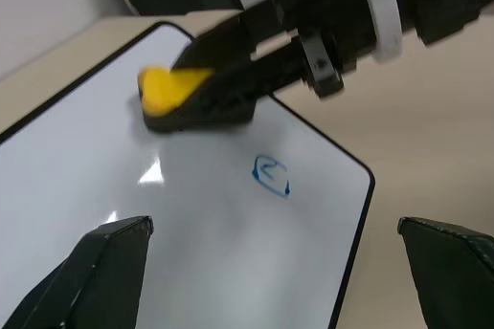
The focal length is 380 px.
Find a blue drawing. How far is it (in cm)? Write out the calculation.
Position in the image: (271, 175)
Endpoints: (254, 162), (289, 186)
Apparent size = √((289 − 254)² + (186 − 162)²) = 42 px
Real size ≈ 2.8 cm
Depth = focal length × real size ÷ apparent size = 380 × 2.8 ÷ 42 = 25.3 cm
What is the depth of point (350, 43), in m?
0.173
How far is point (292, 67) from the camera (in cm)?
18.3
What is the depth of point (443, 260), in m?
0.084
